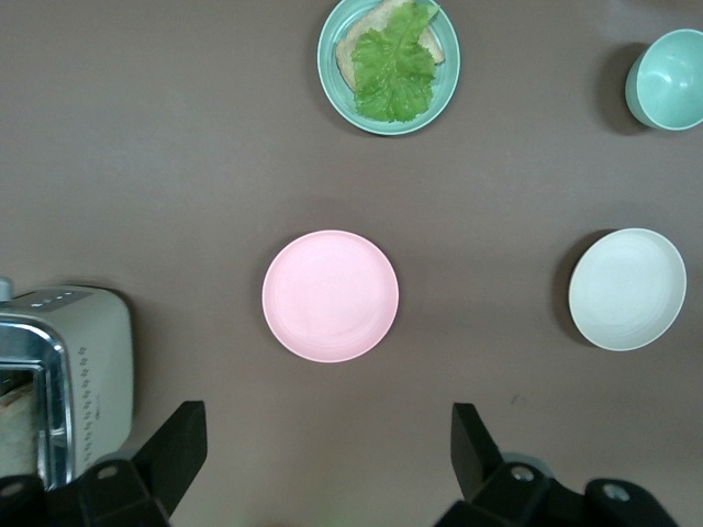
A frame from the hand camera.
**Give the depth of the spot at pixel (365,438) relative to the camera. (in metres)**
0.677 metres

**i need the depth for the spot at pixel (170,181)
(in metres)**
0.595 metres

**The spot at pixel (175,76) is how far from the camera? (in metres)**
0.577 metres

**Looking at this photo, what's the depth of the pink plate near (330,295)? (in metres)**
0.637 metres

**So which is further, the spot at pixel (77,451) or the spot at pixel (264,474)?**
the spot at pixel (264,474)

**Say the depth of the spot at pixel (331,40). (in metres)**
0.580 metres

